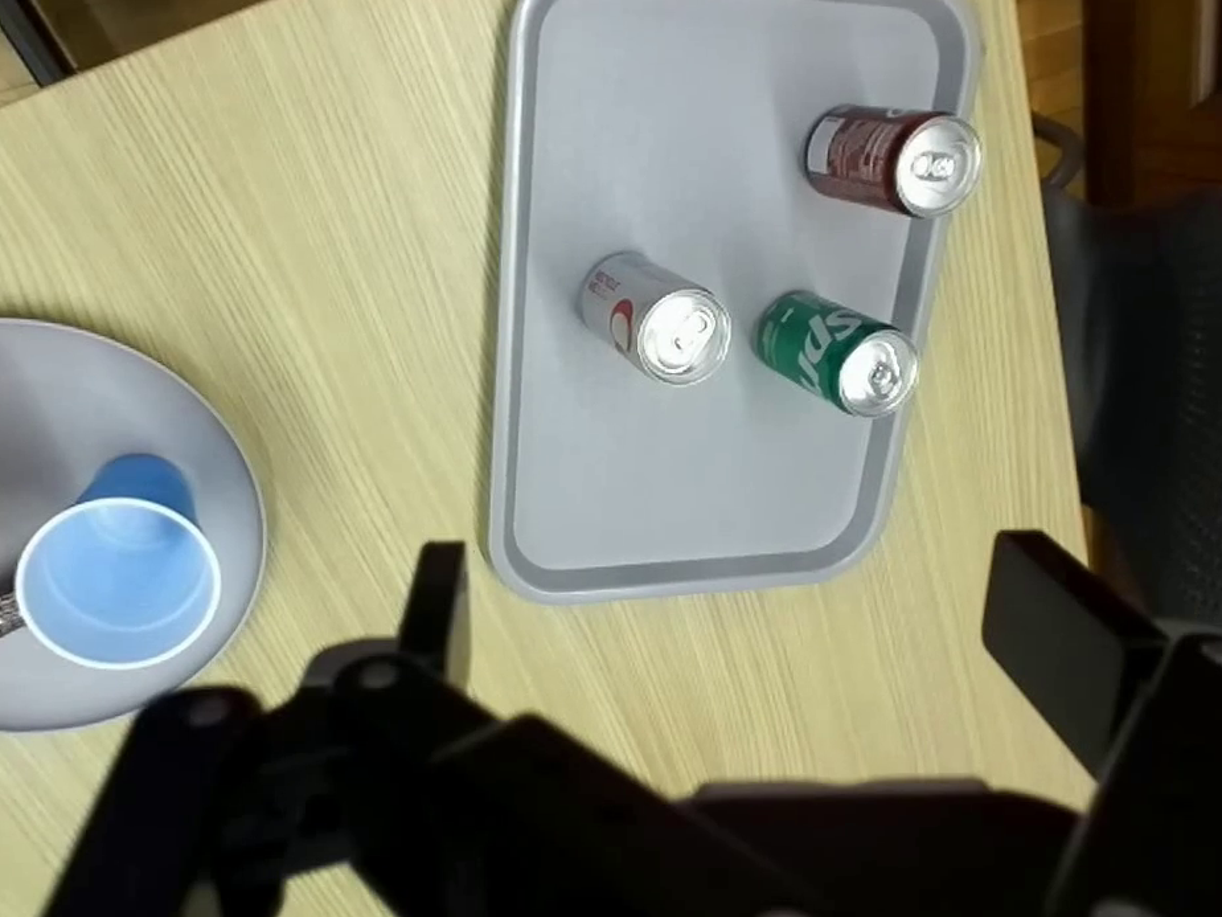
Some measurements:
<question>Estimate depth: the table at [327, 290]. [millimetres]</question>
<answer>569 millimetres</answer>
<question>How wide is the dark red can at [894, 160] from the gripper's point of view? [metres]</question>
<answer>0.054 metres</answer>
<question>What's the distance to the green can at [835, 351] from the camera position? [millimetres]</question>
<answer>566 millimetres</answer>
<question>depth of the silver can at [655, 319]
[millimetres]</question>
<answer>514 millimetres</answer>
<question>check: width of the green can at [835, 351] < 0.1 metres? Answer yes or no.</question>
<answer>yes</answer>
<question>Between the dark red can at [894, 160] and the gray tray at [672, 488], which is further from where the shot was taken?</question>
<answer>the gray tray</answer>
